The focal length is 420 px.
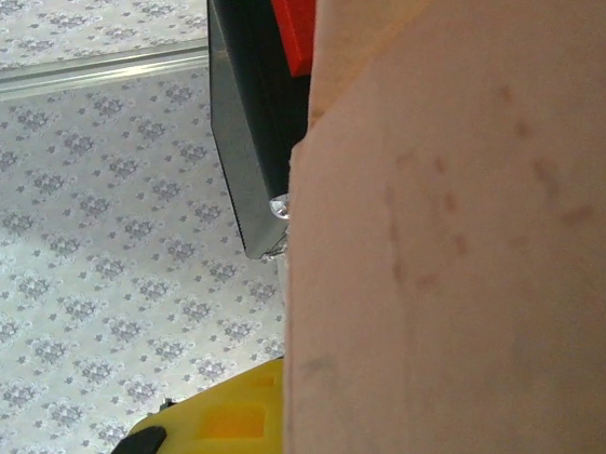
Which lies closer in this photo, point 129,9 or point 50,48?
point 129,9

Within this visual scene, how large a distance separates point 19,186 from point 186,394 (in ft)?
1.572

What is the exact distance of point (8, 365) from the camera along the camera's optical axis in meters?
0.714

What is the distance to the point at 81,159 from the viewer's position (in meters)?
0.749

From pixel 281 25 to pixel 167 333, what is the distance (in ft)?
2.098

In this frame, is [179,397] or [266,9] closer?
[266,9]

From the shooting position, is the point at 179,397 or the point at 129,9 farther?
the point at 179,397

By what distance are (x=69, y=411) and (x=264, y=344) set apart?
1.186ft

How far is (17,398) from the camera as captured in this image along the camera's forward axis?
0.717 metres

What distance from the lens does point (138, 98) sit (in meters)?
0.774

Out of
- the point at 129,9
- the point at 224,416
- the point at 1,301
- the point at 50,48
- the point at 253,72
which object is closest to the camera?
the point at 224,416

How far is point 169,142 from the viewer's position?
2.577 ft

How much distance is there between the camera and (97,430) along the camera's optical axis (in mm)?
746

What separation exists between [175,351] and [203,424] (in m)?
0.772

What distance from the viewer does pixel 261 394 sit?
0.074 meters

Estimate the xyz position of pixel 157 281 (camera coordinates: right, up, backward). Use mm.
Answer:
(-270, -101, -775)

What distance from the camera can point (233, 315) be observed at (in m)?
0.805

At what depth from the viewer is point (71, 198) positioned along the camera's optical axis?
0.744m

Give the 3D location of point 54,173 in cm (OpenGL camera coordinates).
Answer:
(-44.5, 9.6, -73.8)

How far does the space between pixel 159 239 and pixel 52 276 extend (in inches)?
7.64

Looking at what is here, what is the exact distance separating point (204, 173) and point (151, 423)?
76.2 cm

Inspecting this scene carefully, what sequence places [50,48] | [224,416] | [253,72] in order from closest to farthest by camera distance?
1. [224,416]
2. [253,72]
3. [50,48]

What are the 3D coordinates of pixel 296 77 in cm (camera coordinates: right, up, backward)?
(-0.5, 10.6, -29.7)
